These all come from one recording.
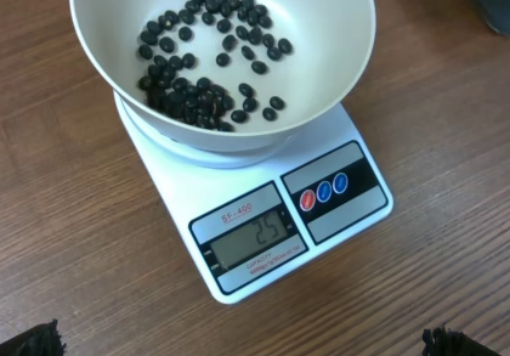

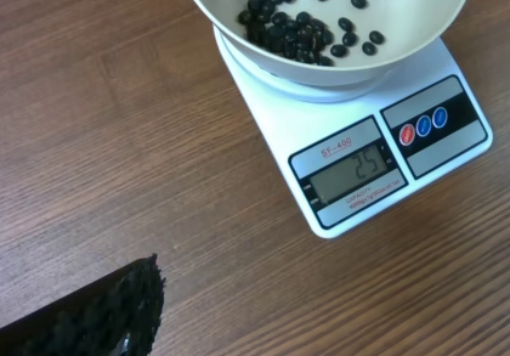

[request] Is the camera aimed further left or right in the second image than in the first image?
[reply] left
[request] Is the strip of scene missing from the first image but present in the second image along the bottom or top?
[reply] bottom
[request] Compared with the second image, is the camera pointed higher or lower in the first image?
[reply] higher
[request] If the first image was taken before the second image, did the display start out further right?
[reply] no
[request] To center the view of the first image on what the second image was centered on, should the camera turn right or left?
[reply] left
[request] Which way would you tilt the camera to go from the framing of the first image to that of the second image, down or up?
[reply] down
